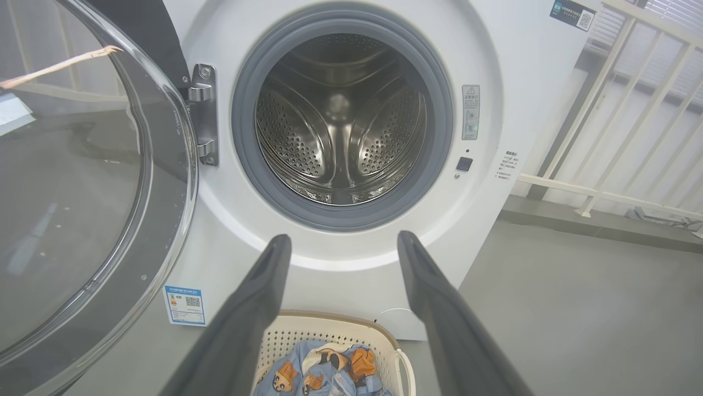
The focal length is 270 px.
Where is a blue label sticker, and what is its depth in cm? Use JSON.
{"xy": [184, 298], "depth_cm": 50.5}
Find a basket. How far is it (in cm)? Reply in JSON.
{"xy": [296, 326], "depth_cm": 49.9}
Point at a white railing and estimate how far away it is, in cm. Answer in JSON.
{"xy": [640, 17], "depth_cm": 89.0}
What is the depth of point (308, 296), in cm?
51.8
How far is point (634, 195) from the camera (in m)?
1.327
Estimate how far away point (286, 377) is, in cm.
44.5
